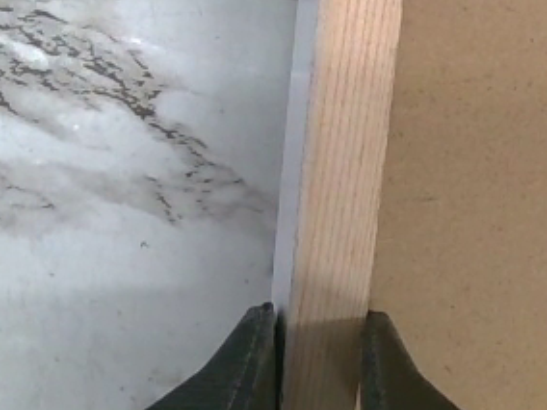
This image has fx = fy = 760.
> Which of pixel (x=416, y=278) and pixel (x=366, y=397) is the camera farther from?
pixel (x=416, y=278)
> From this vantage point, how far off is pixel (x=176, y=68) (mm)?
169
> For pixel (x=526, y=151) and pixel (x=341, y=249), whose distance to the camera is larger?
pixel (x=526, y=151)
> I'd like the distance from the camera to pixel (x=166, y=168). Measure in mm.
171
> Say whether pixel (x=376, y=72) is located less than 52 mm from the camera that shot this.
no
